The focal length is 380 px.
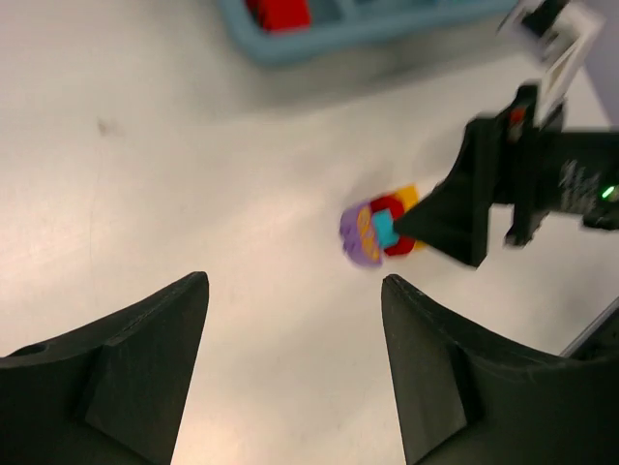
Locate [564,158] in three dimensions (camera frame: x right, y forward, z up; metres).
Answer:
(0.160, 0.231, 0.049)

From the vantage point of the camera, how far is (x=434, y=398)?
0.284 feet

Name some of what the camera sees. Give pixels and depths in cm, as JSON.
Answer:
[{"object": "teal tray", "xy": [330, 34], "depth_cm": 29.7}]

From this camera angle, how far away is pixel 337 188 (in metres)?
0.384

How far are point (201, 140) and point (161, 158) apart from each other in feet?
0.130

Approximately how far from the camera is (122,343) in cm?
8.1

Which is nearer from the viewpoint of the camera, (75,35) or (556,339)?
(75,35)

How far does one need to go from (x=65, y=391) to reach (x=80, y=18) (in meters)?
0.366

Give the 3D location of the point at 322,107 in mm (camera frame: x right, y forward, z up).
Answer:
(18, 391, 136)

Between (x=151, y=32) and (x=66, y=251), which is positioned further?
(x=151, y=32)

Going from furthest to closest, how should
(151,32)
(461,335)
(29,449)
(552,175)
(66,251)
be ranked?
(151,32) > (66,251) > (552,175) > (461,335) > (29,449)

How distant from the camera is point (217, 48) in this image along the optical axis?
359 millimetres

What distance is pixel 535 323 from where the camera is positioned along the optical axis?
455 mm

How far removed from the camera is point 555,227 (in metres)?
0.490

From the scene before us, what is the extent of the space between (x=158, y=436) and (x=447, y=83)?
480mm

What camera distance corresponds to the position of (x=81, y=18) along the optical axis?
0.319m

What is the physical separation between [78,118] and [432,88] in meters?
0.375

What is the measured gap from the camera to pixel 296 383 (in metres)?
0.344
